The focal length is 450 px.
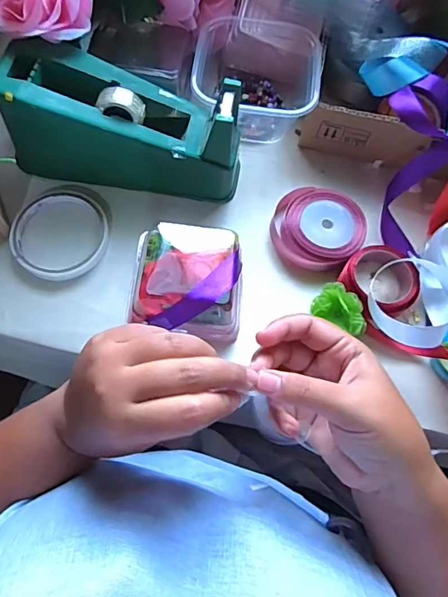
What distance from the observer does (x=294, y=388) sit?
0.28 metres

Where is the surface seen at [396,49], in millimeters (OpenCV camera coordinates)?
(160, -233, 430)

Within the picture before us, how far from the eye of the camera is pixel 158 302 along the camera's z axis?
1.185 feet

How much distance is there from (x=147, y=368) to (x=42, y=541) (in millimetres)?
113

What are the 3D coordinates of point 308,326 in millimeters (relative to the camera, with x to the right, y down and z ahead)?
(55, 18, 306)

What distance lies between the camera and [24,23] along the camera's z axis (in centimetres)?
34.0

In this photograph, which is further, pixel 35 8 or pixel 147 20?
pixel 147 20

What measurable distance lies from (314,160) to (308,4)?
0.15 m

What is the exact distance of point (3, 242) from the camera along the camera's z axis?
40.0 centimetres

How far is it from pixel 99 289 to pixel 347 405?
0.763 ft

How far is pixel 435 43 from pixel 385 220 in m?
0.17

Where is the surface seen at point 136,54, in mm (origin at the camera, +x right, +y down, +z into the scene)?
(-94, -261, 469)

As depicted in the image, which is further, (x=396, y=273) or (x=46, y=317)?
(x=396, y=273)

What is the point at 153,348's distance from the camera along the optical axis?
0.848ft

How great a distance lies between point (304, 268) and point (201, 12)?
28.1 cm

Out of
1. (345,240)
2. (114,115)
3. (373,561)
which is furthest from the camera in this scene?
(345,240)

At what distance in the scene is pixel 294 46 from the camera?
449 mm

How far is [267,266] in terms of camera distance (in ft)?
1.43

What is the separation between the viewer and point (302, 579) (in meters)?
0.26

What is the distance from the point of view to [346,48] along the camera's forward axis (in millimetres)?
459

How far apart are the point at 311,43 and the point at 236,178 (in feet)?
0.47

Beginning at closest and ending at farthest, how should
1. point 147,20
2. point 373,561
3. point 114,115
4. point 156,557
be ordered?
point 156,557
point 373,561
point 114,115
point 147,20
